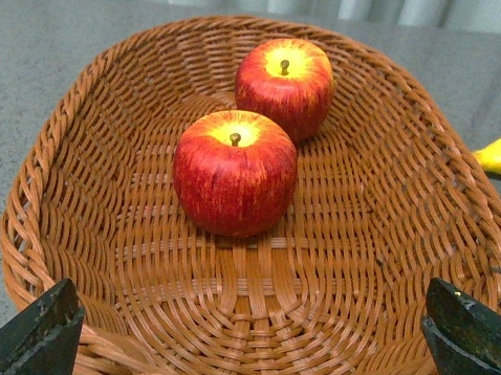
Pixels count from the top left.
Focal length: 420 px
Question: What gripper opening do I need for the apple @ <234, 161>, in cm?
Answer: 6.7 cm.

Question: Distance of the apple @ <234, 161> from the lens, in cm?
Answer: 21.3 cm.

